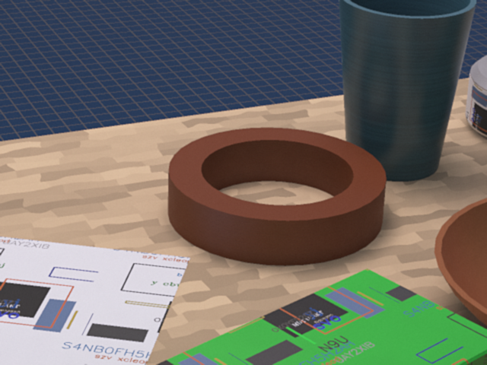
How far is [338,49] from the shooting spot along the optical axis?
2994 millimetres

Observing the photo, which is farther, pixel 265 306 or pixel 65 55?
pixel 65 55

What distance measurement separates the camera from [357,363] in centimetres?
48.4

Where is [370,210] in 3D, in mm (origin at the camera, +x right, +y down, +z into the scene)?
(61, 13, 710)

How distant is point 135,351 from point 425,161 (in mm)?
229

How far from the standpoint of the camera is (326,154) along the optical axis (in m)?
0.761

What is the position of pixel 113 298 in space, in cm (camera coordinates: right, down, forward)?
(-5.8, 5.2, 66.3)

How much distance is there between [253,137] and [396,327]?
10.99 inches

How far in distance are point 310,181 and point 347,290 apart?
0.249 metres

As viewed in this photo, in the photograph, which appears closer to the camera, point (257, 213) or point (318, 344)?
point (318, 344)

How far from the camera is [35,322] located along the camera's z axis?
64.1 cm

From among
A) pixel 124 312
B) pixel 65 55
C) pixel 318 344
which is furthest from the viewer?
pixel 65 55

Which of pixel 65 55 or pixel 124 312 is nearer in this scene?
pixel 124 312

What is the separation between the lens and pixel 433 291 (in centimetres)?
67.9

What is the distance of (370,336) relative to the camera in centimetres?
49.9

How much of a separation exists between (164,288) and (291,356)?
0.634 feet

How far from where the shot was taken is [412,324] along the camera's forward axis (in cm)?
50.8

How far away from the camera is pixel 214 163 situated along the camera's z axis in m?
0.756

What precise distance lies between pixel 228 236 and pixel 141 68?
2.182 meters

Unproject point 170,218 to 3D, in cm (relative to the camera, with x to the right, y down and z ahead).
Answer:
(-3.6, 1.8, 73.1)

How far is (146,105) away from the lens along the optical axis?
269.2cm

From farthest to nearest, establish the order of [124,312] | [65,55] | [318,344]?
[65,55]
[124,312]
[318,344]

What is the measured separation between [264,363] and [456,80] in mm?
328
